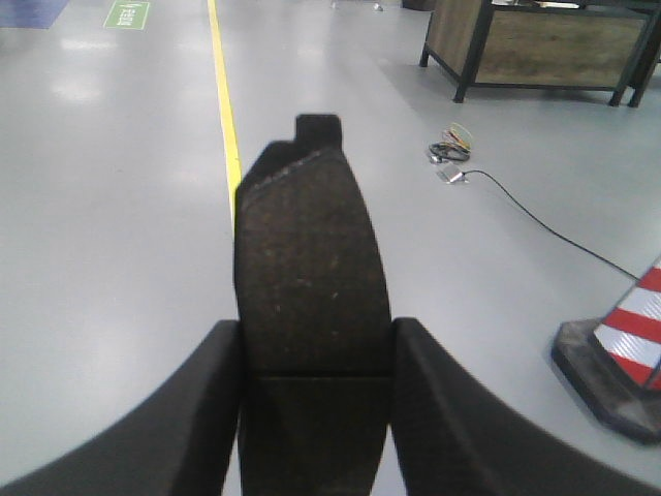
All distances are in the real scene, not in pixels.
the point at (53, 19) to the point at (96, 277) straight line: 9.2ft
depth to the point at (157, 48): 10.6ft
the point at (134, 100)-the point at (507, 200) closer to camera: the point at (507, 200)
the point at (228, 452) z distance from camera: 0.4ft
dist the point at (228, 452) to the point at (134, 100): 8.8ft
